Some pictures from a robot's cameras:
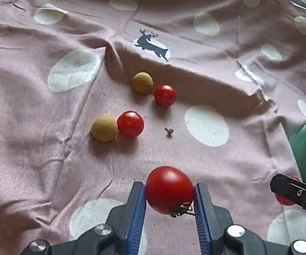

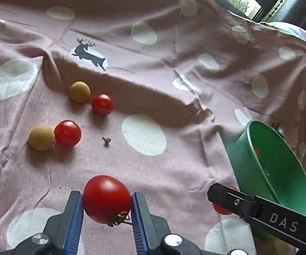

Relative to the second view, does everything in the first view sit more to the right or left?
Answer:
right
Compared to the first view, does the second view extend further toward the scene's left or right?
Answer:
right
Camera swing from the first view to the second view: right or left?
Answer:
right
